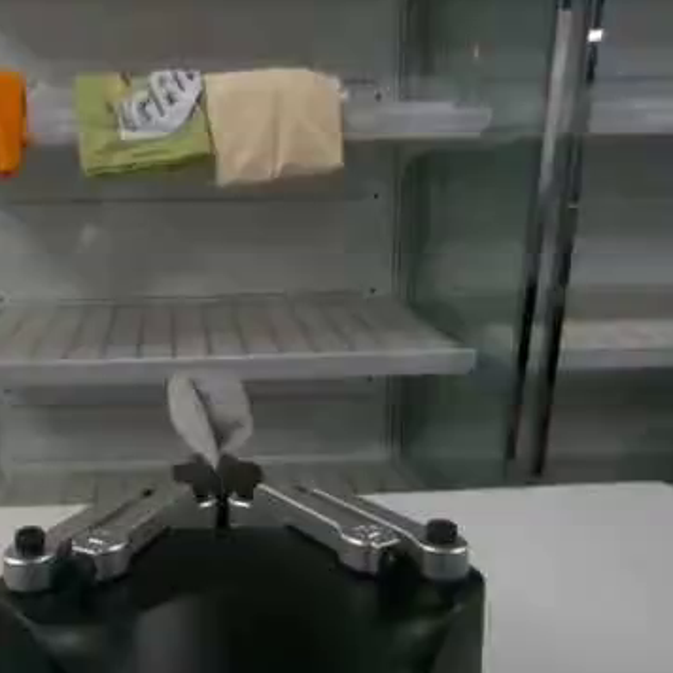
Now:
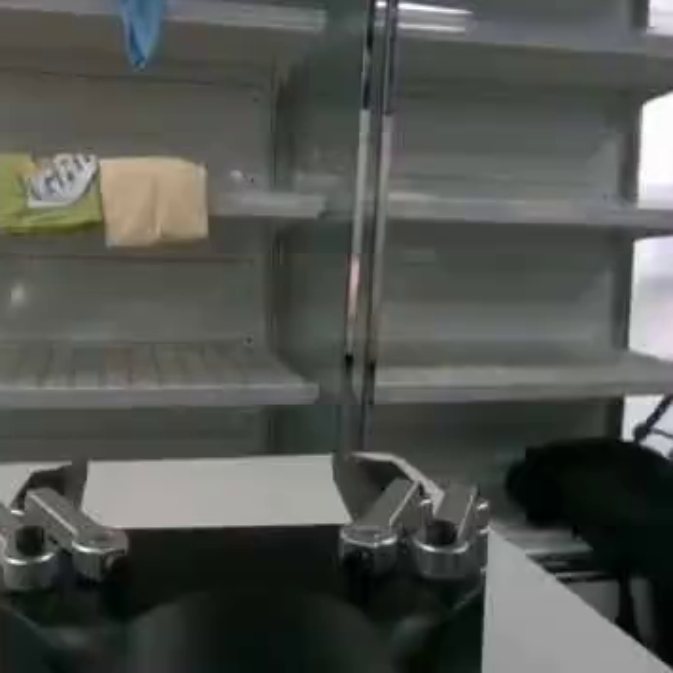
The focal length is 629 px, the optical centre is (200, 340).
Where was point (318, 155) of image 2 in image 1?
[478, 59]
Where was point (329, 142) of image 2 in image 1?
[494, 41]
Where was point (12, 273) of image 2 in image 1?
[100, 219]
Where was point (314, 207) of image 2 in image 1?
[477, 124]
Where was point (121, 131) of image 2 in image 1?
[220, 43]
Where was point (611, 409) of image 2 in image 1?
out of view
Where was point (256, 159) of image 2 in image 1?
[384, 66]
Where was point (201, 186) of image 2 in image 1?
[334, 103]
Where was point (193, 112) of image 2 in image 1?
[306, 13]
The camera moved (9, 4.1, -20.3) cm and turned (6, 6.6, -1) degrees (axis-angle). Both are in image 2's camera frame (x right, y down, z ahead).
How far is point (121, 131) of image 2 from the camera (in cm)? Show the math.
In image 1: (220, 43)
Lens distortion: small
With the camera's turn undone = (220, 43) rotated by (-6, -6.6, 1) degrees = (152, 119)
Shift in x = 152 - 121 = 31 px
Pixels from centre = 152 - 200 = -48 px
Depth = (focal length * move right - pixels from centre * move ahead) / shift = (629 * 9 - (-48) * (-20.3)) / 31 = (5661 - 974.4) / 31 = 4686.6 / 31 = 151.2 cm
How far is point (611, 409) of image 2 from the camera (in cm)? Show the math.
In image 1: out of view, so can't triangulate
Estimated depth: about 174.0 cm
